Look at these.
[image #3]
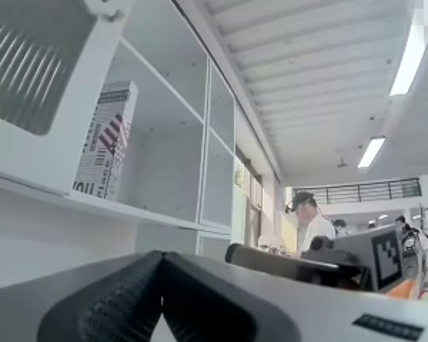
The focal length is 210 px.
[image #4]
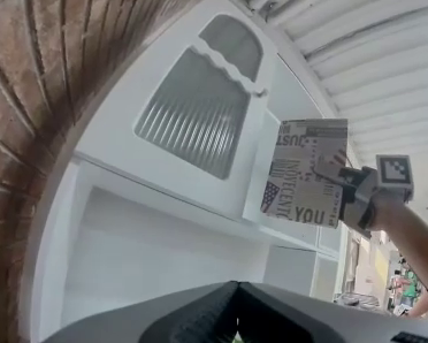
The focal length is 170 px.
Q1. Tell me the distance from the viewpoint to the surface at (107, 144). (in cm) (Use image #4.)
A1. 23

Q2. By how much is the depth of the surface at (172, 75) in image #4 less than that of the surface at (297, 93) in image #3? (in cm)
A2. 223

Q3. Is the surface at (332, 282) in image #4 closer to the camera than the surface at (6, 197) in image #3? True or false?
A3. False.

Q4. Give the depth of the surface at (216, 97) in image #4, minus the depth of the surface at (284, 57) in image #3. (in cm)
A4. -165

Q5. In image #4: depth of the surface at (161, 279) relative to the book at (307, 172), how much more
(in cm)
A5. 14

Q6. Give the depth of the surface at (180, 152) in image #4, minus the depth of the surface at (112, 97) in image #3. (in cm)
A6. -10

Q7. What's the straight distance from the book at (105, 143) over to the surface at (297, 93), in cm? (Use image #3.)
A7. 265

